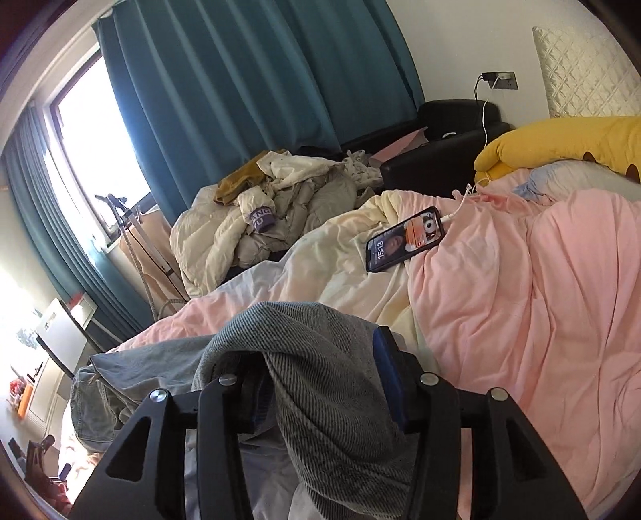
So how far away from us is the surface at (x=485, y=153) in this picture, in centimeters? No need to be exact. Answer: Around 60 cm
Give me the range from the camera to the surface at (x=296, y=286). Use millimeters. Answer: Around 408 mm
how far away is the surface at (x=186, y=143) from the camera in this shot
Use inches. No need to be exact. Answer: Around 41 in
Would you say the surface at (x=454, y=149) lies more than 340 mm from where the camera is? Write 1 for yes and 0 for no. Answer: 1
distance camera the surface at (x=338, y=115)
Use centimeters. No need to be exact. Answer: Around 118 cm
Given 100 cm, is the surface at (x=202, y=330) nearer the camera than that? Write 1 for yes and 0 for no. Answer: 1
